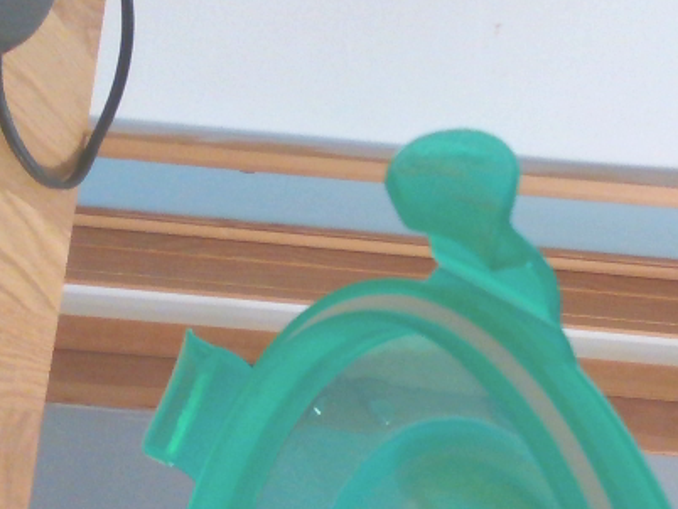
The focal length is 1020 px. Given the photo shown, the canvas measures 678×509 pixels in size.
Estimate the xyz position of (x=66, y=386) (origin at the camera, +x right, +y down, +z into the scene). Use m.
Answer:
(-0.452, 0.222, 1.750)

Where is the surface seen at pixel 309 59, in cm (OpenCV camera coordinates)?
(-2.3, -15.6, 82.8)

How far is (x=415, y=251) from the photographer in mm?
1670

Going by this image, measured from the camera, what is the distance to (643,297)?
65.57 inches

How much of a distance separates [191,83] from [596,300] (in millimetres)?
985

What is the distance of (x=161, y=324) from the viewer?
179.2cm

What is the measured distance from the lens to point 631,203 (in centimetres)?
96.2

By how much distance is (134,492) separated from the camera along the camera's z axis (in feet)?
5.53

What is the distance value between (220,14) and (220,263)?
0.93 meters

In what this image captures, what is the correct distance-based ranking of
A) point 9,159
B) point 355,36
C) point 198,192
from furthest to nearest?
point 198,192 → point 355,36 → point 9,159

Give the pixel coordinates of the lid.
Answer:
(444, 499)

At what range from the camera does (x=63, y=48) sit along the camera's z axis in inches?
21.41

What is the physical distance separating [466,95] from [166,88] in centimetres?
25.5

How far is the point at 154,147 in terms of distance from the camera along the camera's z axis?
3.115ft

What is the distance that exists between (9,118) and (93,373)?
1.33 m

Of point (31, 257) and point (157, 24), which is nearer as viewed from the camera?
point (31, 257)

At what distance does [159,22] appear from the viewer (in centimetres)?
81.3
